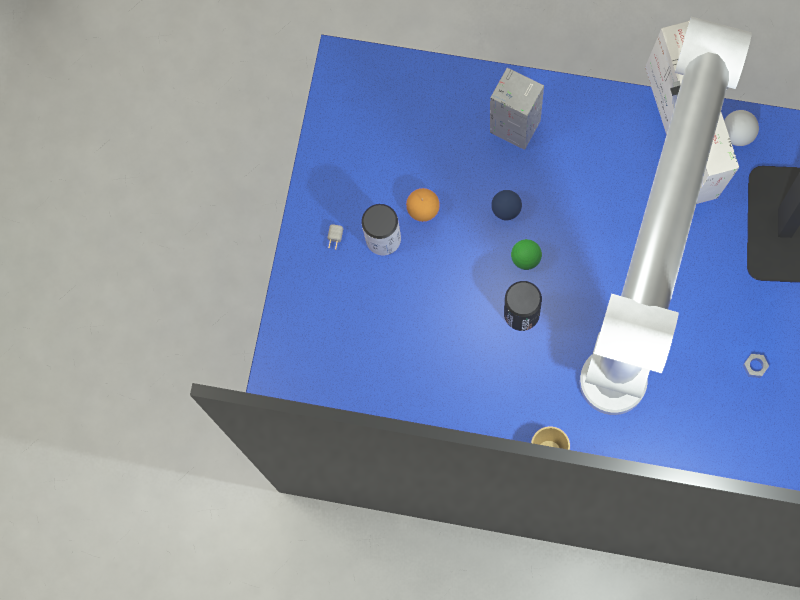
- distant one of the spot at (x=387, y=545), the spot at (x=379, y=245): The spot at (x=387, y=545).
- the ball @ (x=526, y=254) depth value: 3.09m.
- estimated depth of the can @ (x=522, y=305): 3.00m.
